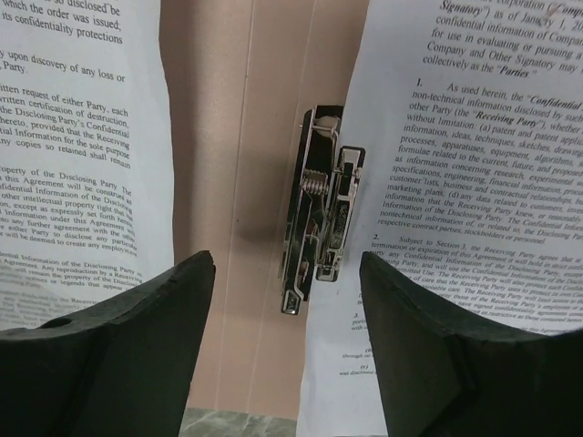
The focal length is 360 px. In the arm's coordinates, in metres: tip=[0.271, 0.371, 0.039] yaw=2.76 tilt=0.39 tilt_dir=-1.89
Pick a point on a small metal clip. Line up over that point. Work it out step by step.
Small metal clip: pixel (326, 177)
Where the gripper would land: (288, 236)
Offset right in the image ~ 0.016 m
Offset up in the image ~ 0.029 m
Image right, in the arm's axes = (cos(yaw), sin(yaw)) = (cos(2.76), sin(2.76)) = (-0.928, 0.372)
Image up, in the arm's axes = (-sin(yaw), cos(yaw)) = (-0.372, -0.928)
Move = offset right * image right + offset up * image up = 0.016 * (-0.928, 0.372) + 0.029 * (-0.372, -0.928) = (-0.026, -0.021) m
Target = tip + move = (0.271, 0.371) + (-0.026, -0.021) = (0.245, 0.350) m
Distance to move = sqrt((-0.026)**2 + (-0.021)**2) = 0.033 m
Lined up already (within 0.02 m)? 0.033 >= 0.02, so no
